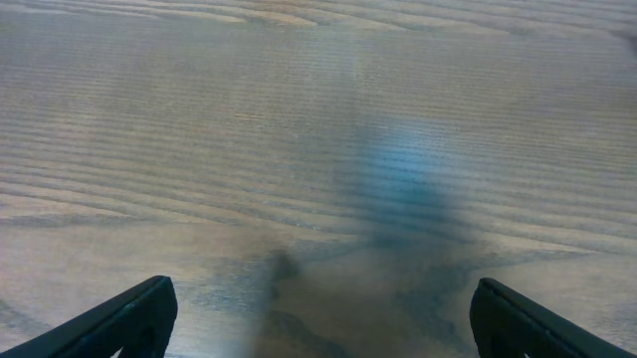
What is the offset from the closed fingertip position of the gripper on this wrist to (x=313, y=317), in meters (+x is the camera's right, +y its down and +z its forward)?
(-0.003, 0.038, 0.071)

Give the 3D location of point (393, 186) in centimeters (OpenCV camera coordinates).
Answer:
(4.5, 0.4, 20.1)

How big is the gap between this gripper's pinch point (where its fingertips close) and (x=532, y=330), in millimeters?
54

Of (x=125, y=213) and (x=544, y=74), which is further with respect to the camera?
(x=544, y=74)

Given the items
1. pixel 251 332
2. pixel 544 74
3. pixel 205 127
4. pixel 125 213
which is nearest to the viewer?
pixel 251 332

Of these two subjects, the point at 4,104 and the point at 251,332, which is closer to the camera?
the point at 251,332

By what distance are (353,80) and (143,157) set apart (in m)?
0.156

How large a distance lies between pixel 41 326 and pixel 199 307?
81 mm

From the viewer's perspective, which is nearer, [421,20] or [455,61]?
[455,61]

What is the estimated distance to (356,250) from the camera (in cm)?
18.2

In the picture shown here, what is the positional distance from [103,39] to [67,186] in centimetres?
13.9

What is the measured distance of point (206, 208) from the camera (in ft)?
0.640

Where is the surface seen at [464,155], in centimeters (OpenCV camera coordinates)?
(9.4, -1.6, 21.1)

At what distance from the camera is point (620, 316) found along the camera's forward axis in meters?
0.165

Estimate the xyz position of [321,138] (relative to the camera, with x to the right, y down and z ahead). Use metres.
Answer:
(0.001, -0.028, 0.217)

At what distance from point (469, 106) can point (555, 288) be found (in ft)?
0.414

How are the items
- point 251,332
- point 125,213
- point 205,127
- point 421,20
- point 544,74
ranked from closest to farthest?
point 251,332
point 125,213
point 205,127
point 544,74
point 421,20

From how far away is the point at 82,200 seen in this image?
0.649 ft

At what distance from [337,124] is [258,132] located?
55mm

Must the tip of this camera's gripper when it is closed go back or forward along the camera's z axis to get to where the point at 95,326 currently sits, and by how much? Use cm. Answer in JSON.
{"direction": "back", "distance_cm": 3.1}

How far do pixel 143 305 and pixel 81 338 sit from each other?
0.019m

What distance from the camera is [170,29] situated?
27.1cm

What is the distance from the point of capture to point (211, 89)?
0.783 ft

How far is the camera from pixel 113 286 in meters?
0.174

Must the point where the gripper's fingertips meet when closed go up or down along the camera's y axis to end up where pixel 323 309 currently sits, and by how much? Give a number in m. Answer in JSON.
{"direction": "down", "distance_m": 0.034}

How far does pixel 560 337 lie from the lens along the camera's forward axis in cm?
6.1

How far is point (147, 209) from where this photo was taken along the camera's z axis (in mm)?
195
